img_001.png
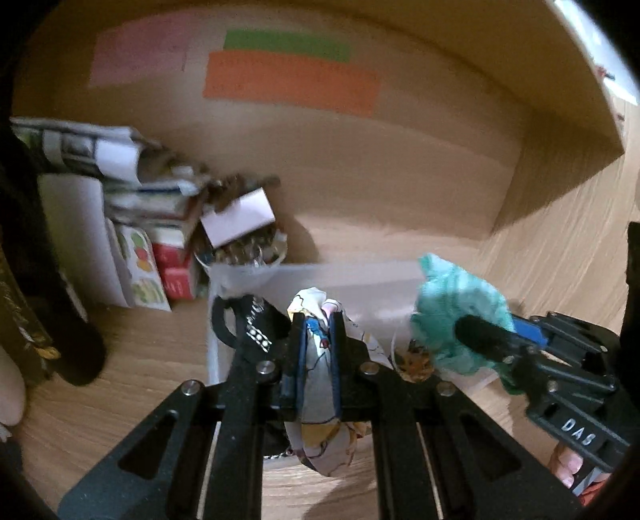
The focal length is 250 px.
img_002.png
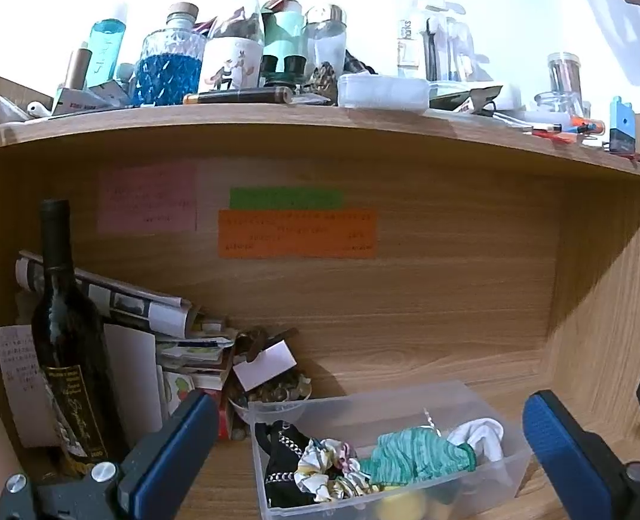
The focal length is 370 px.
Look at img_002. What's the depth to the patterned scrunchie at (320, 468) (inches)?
The scene depth at the patterned scrunchie at (320, 468) is 10.1 inches.
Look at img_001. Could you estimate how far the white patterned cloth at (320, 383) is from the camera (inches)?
Seen from the camera, the white patterned cloth at (320, 383) lies at a depth of 3.3 inches.
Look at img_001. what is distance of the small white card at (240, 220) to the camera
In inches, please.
Seen from the camera, the small white card at (240, 220) lies at a depth of 9.1 inches.
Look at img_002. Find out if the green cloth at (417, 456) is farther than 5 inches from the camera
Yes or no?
yes
